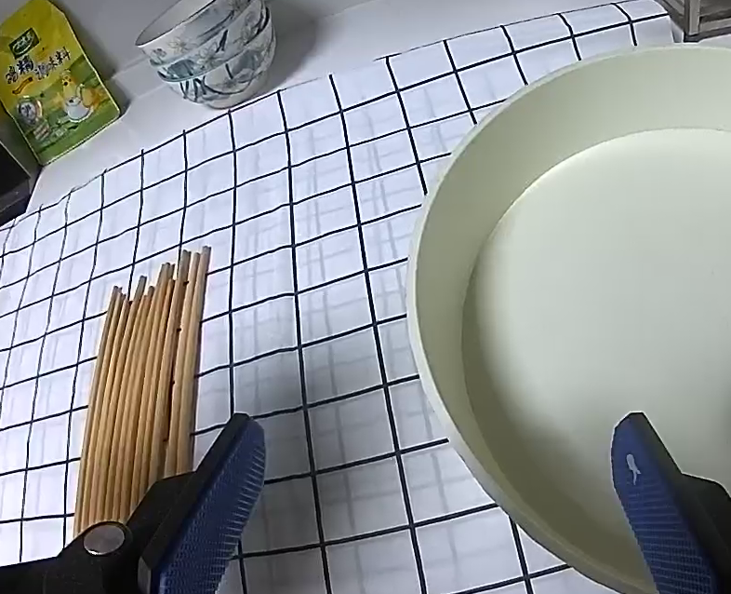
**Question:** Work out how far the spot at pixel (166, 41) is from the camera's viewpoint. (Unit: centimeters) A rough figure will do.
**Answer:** About 42 cm.

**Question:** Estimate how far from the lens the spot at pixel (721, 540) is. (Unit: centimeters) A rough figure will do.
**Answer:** About 7 cm.

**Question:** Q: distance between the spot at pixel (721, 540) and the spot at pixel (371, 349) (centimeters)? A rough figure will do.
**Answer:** About 26 cm.

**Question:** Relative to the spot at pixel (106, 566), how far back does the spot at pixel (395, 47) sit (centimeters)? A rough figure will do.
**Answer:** About 41 cm.

